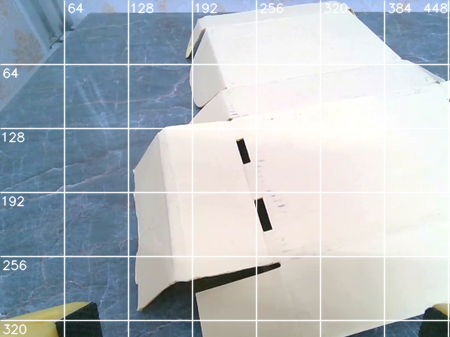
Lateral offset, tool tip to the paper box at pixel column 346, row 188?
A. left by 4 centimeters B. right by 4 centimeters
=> B. right by 4 centimeters
